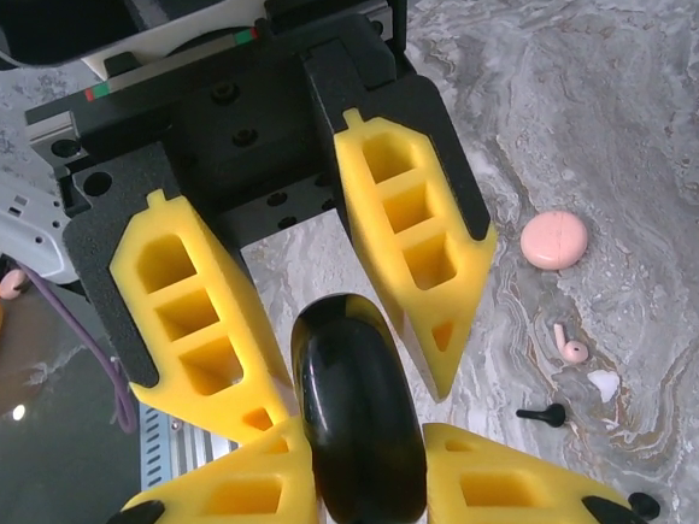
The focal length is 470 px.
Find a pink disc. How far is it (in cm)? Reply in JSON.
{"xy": [553, 240], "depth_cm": 36.1}
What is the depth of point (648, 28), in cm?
43.3
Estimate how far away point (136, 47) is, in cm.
10.6
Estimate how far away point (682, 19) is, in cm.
42.0
